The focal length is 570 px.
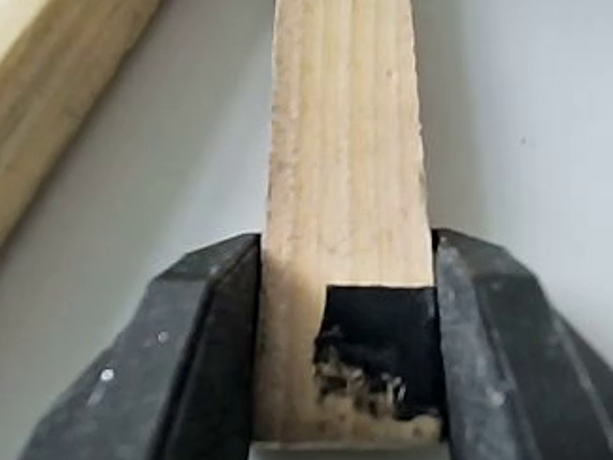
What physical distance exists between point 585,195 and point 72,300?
0.100 meters

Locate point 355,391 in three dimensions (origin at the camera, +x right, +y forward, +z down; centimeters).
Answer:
(0.7, 8.2, 2.3)

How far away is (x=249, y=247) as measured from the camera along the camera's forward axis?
0.089m

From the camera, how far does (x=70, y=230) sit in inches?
4.59

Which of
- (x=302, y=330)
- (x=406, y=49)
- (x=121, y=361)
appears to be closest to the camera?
(x=121, y=361)

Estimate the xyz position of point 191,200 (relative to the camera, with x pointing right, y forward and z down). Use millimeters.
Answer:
(-23, 120, -6)

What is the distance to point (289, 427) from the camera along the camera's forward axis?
81 mm

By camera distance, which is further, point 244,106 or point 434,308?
point 244,106

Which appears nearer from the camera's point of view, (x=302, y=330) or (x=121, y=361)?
(x=121, y=361)

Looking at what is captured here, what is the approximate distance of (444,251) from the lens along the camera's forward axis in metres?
0.085

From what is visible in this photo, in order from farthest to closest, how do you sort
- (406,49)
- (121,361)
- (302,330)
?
(406,49), (302,330), (121,361)

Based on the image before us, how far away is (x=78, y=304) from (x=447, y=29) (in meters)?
0.099

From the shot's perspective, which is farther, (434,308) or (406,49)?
(406,49)

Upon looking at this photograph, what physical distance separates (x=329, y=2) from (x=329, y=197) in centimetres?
4.7

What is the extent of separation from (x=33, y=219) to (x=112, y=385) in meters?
0.065

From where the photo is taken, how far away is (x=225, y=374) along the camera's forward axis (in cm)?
7.4

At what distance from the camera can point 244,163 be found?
123 millimetres

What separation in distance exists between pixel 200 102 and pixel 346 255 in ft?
0.191

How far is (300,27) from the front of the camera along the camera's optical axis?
0.117 meters

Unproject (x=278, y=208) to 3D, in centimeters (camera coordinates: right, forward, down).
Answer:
(-0.5, 9.8, -0.4)

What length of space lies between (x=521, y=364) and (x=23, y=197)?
95 millimetres

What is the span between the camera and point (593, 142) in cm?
11.4

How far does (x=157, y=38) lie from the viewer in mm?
139
